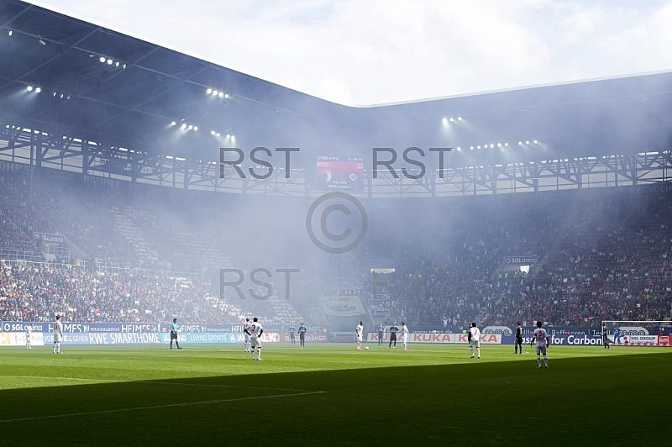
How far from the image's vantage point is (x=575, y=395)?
15.8 meters

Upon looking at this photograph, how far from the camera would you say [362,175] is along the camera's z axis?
68.5m

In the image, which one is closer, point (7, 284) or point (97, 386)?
point (97, 386)

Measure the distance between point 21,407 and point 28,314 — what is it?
138ft

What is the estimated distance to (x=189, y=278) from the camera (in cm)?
6888

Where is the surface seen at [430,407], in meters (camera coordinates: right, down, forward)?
(1.69, 3.28, 13.51)

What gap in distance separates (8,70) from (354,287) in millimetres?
37699

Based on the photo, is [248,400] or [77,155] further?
[77,155]

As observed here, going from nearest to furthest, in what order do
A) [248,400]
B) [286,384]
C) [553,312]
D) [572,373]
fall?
[248,400] < [286,384] < [572,373] < [553,312]

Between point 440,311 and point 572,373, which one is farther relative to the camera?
point 440,311

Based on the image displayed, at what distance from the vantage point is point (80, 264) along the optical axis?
6056 cm

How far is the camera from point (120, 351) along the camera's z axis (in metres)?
38.4

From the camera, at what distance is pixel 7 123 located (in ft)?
198

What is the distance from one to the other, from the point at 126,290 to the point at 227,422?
171ft

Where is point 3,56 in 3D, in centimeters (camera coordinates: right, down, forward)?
(-2183, -1096, 4962)

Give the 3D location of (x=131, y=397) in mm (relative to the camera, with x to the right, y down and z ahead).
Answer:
(-4055, 3439, 14969)

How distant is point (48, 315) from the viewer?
174 ft

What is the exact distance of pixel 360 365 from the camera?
2800 cm

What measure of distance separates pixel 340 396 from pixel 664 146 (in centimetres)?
6111

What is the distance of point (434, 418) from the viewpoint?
1188cm

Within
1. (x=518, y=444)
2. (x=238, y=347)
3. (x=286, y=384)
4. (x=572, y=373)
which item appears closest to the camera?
(x=518, y=444)

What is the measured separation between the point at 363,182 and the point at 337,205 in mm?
10373

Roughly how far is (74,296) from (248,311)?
699 inches
